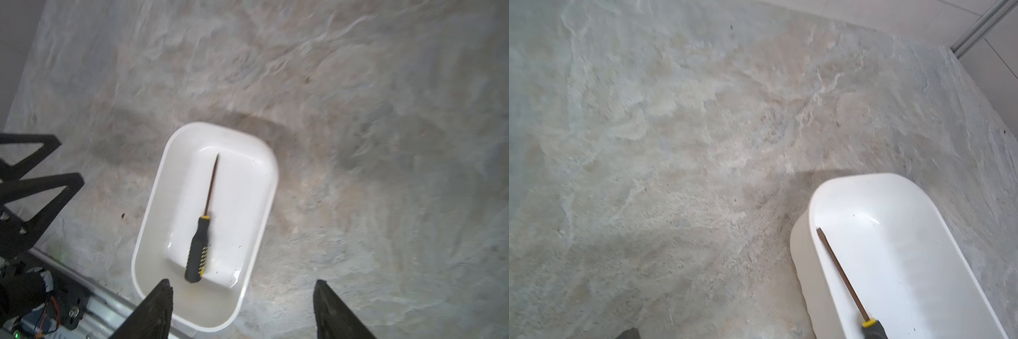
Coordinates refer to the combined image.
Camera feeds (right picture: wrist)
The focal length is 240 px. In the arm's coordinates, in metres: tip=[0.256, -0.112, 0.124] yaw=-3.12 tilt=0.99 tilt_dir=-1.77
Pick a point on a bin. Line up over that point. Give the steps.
Bin: at (919, 255)
Where the gripper would land: (714, 328)
Offset right in the image ~ 0.218 m
Offset up in the image ~ 0.067 m
Image right, in the arm's axes = (cos(yaw), sin(yaw)) = (cos(-3.12), sin(-3.12)) = (-1.000, -0.022)
Image up, in the arm's axes = (-sin(yaw), cos(yaw)) = (0.022, -1.000)
Move = offset right * image right + offset up * image up = 0.218 * (-1.000, -0.022) + 0.067 * (0.022, -1.000) = (-0.217, -0.072) m
Goal = tip + move = (0.256, -0.112) + (-0.217, -0.072) = (0.039, -0.184) m
Length of the move = sqrt((-0.217)**2 + (-0.072)**2) = 0.229 m
Lined up before the move (within 0.02 m)? 0.229 >= 0.02, so no
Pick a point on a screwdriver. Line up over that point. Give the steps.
Screwdriver: at (844, 272)
Where the gripper would land: (714, 328)
Offset right in the image ~ 0.128 m
Offset up in the image ~ 0.047 m
Image right, in the arm's axes = (cos(yaw), sin(yaw)) = (cos(-3.12), sin(-3.12)) = (-1.000, -0.022)
Image up, in the arm's axes = (-sin(yaw), cos(yaw)) = (0.022, -1.000)
Move = offset right * image right + offset up * image up = 0.128 * (-1.000, -0.022) + 0.047 * (0.022, -1.000) = (-0.127, -0.050) m
Goal = tip + move = (0.256, -0.112) + (-0.127, -0.050) = (0.129, -0.162) m
Length of the move = sqrt((-0.127)**2 + (-0.050)**2) = 0.136 m
Lined up before the move (within 0.02 m)? 0.136 >= 0.02, so no
